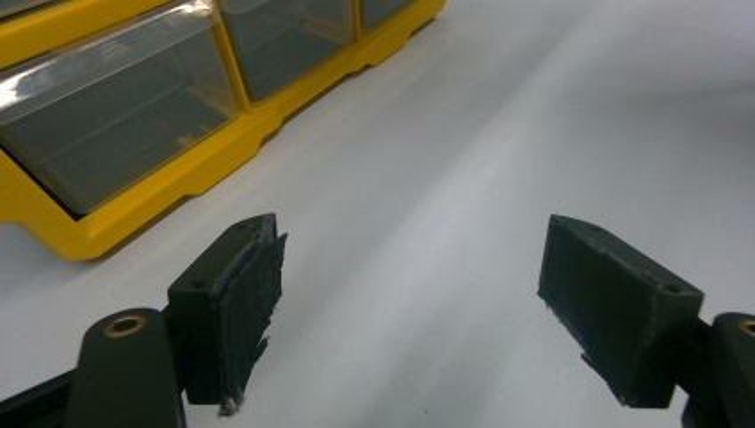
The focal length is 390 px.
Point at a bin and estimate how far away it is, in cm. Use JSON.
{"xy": [116, 100], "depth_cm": 19.7}
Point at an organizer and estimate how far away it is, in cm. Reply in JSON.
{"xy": [148, 97], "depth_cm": 21.0}
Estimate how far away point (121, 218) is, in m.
0.221
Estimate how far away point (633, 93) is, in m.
0.323
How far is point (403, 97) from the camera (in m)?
0.323
